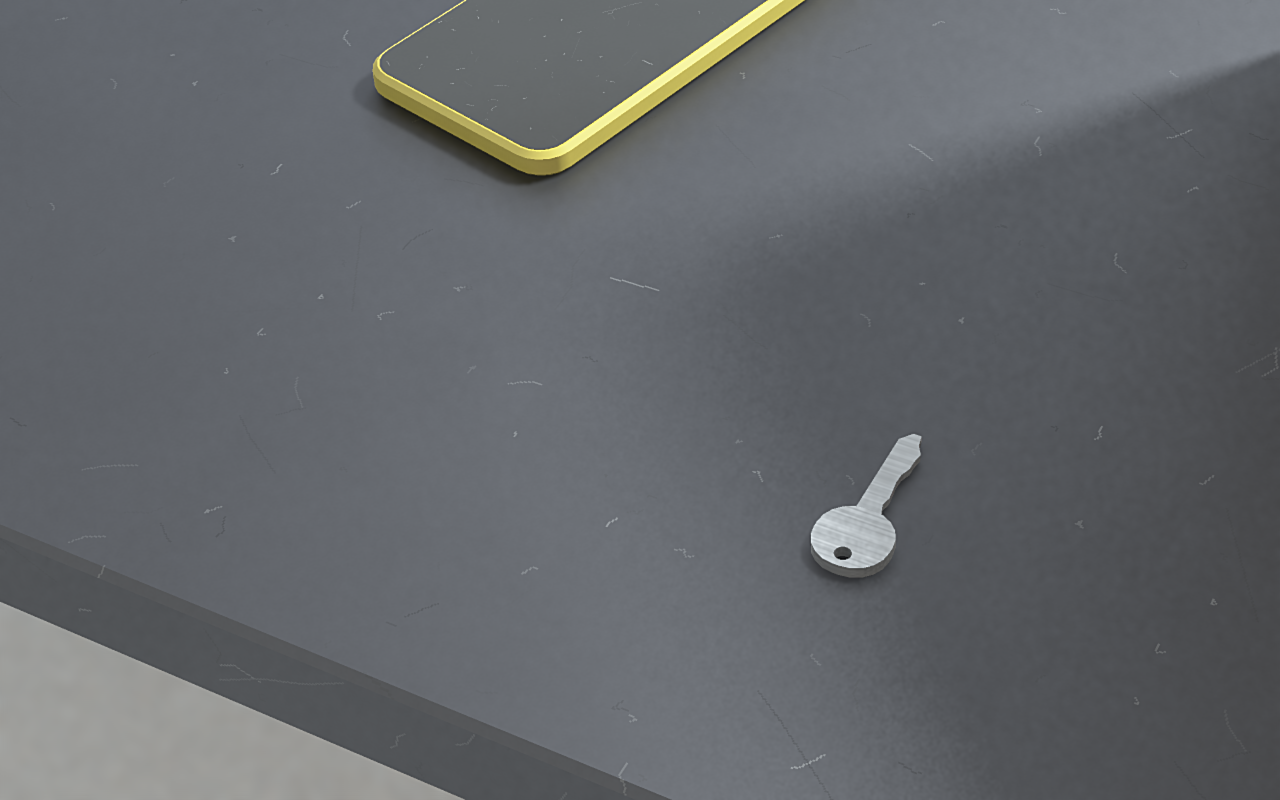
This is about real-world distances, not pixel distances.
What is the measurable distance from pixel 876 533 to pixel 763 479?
32mm

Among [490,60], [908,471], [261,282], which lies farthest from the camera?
[490,60]

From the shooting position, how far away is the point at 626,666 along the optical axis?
49.2 centimetres

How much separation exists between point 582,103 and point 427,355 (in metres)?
0.096

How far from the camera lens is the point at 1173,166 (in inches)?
23.82

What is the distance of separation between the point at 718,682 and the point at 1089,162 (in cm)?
19.8

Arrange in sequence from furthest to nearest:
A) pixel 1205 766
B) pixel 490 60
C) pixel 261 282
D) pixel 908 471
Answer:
1. pixel 490 60
2. pixel 261 282
3. pixel 908 471
4. pixel 1205 766

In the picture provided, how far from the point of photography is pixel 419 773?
1.658 feet

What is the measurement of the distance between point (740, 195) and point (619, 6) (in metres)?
0.082

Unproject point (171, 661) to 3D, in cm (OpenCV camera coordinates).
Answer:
(-10.6, 5.9, 52.8)

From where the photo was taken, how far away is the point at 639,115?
62.7 centimetres

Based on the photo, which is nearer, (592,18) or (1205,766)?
(1205,766)

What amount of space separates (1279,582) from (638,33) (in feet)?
0.798

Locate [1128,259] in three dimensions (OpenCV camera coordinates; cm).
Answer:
(12.1, -3.5, 57.9)

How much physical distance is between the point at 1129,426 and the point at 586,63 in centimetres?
18.8

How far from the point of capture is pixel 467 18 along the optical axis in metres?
0.652

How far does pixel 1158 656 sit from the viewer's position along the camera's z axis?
0.488 meters

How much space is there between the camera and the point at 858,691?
1.589 feet

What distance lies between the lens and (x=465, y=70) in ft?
2.082

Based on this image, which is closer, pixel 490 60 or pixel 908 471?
pixel 908 471

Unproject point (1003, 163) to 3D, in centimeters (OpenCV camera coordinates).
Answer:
(9.5, -6.2, 60.9)

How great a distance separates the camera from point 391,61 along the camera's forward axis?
2.096 feet
